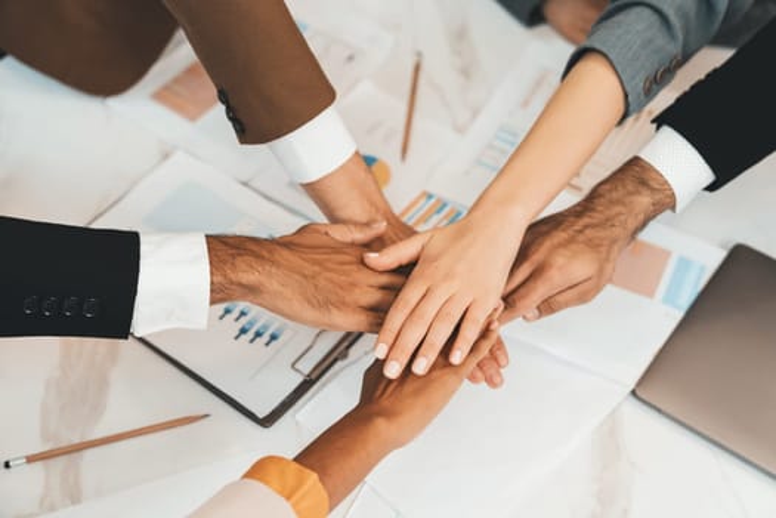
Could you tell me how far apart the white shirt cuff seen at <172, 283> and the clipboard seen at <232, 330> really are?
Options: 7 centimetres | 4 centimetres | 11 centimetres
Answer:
11 centimetres
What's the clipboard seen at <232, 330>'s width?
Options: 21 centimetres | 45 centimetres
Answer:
21 centimetres
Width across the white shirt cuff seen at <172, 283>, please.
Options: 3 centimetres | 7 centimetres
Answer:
7 centimetres
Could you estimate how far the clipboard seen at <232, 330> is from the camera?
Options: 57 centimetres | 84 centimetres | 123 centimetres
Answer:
123 centimetres
